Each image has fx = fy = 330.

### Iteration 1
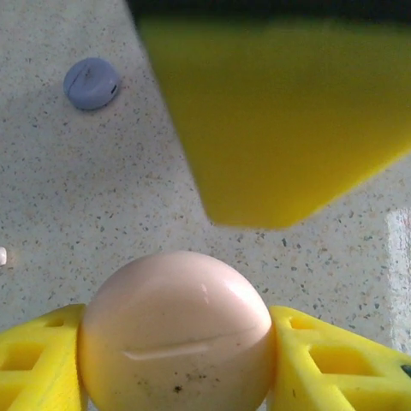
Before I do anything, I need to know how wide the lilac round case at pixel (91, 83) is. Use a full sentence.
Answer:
The real width of the lilac round case at pixel (91, 83) is roughly 4.8 cm.

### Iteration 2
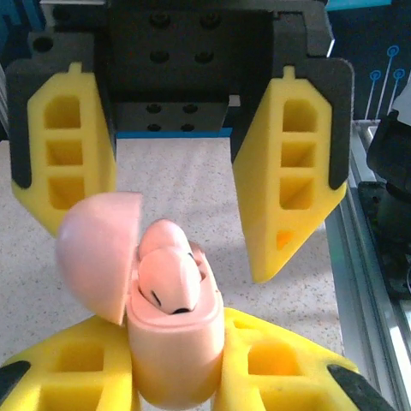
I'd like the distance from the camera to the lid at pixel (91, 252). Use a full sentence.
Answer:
The camera depth at the lid at pixel (91, 252) is 6.1 cm.
